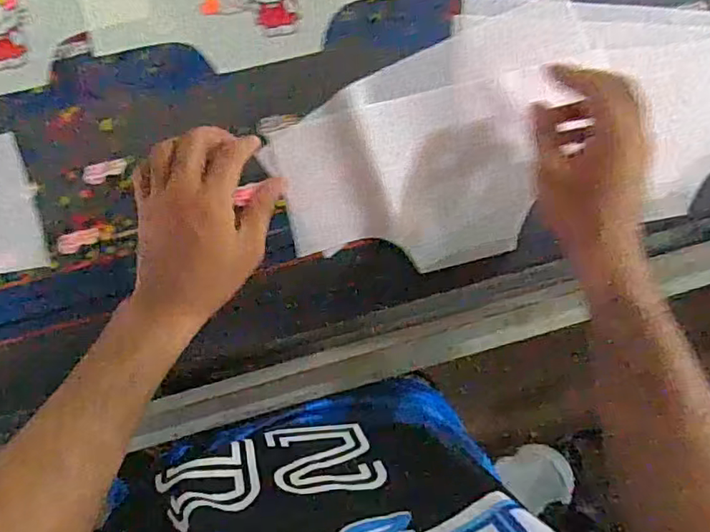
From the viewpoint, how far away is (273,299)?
0.491 metres

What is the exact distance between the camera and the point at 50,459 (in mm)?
331

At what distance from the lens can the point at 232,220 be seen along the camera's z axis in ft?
1.353

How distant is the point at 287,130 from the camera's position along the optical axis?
48.2cm

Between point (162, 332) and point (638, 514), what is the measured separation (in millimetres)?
346

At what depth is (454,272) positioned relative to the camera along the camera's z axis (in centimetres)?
51.7

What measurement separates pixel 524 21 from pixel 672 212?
8.82 inches

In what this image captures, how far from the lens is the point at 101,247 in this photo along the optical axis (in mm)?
460

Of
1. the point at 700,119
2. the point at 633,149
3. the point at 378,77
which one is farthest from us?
the point at 700,119

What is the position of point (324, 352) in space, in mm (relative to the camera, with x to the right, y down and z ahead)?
(-30, 78, 505)

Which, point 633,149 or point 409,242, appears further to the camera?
point 409,242

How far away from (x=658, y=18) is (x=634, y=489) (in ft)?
1.342

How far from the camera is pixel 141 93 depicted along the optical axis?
1.502ft

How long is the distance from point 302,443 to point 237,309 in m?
0.136

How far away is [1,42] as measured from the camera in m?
0.437

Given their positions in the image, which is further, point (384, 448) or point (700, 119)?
point (700, 119)

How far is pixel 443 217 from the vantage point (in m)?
0.512

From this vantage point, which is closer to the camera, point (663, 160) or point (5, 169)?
point (5, 169)

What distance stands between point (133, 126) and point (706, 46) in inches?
20.10

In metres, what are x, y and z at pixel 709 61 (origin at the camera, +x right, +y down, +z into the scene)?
(0.310, -0.182, 0.552)

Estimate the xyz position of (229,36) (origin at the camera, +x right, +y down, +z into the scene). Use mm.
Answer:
(-109, -195, 471)

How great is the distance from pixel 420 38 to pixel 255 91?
151 mm

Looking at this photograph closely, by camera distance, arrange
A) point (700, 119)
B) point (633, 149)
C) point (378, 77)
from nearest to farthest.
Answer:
point (633, 149) → point (378, 77) → point (700, 119)
